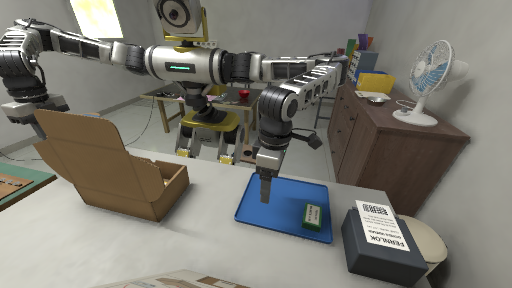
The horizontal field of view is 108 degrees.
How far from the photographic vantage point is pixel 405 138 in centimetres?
100.0

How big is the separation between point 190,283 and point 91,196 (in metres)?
0.398

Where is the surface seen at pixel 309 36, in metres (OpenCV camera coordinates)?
(0.892, -1.791, 3.142)

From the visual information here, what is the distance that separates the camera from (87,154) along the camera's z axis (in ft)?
1.337

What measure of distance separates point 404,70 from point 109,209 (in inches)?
85.67

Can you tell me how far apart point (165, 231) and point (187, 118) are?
23.63 inches

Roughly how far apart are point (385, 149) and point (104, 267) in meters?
1.253

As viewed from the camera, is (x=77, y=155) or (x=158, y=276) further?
(x=77, y=155)

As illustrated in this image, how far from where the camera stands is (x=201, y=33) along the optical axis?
350.8 cm

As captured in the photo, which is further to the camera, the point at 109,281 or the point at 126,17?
the point at 126,17

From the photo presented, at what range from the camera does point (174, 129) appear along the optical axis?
2.620 metres

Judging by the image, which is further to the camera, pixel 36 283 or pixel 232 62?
pixel 232 62

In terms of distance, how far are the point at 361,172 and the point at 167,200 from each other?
1.105 metres

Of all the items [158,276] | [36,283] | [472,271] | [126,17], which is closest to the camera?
[158,276]

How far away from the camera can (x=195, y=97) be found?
30.08 inches

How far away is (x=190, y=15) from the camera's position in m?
0.589

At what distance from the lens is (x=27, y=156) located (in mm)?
1992

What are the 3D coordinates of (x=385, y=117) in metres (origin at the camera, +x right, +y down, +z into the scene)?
(0.755, -0.154, 1.099)

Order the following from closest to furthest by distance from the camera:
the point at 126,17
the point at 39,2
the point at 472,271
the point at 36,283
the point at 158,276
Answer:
the point at 158,276 → the point at 36,283 → the point at 472,271 → the point at 39,2 → the point at 126,17

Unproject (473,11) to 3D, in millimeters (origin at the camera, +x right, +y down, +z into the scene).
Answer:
(1183, -721, 1026)

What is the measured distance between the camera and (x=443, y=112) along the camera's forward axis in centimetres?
113.1

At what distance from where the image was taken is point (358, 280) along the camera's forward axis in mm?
386

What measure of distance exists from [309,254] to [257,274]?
4.95 inches
